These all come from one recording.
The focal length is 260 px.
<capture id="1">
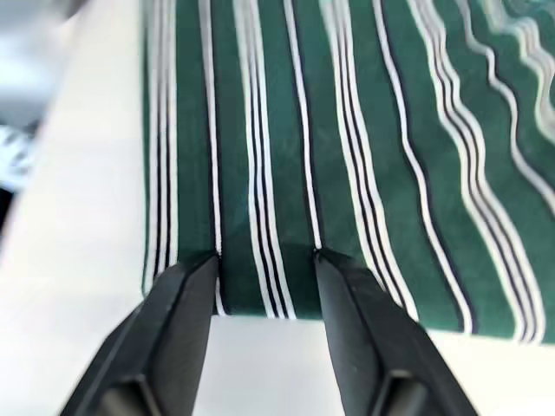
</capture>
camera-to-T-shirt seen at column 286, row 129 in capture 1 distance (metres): 0.115
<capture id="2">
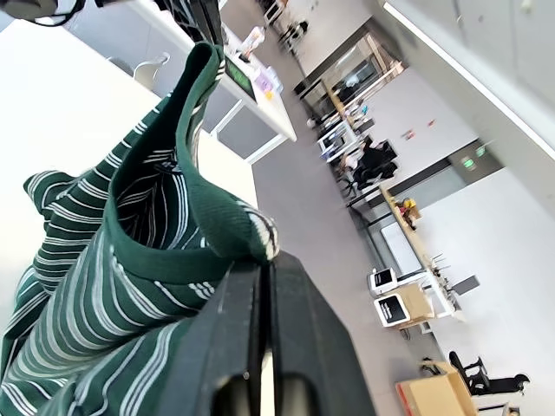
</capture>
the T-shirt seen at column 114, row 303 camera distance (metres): 0.124
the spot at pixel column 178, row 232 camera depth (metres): 0.151
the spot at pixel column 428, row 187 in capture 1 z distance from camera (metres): 0.107
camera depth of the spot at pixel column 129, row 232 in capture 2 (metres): 0.157
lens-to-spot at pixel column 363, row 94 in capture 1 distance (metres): 0.120
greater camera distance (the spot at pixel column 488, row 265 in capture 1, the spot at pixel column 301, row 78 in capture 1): spot at pixel column 301, row 78 in capture 1
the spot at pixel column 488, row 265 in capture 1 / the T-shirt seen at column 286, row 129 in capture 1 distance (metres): 0.094
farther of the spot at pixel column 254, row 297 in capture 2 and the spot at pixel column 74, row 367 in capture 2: spot at pixel column 74, row 367 in capture 2
